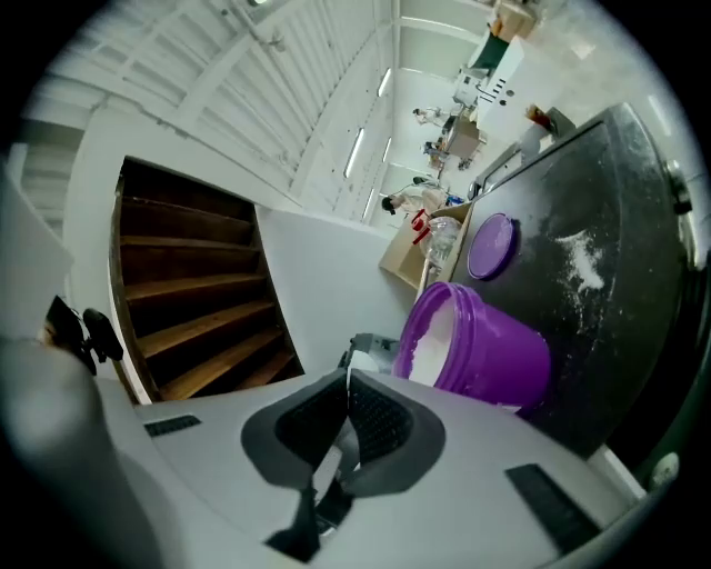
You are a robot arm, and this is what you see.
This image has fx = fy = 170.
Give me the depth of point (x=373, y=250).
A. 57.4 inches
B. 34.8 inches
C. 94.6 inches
A
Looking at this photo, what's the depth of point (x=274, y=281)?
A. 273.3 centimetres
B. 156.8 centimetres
B
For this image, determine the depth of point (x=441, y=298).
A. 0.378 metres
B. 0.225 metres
B
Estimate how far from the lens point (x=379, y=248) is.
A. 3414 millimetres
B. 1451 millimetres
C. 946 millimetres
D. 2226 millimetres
B
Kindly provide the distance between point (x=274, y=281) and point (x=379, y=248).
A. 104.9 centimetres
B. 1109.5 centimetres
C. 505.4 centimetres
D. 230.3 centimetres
A
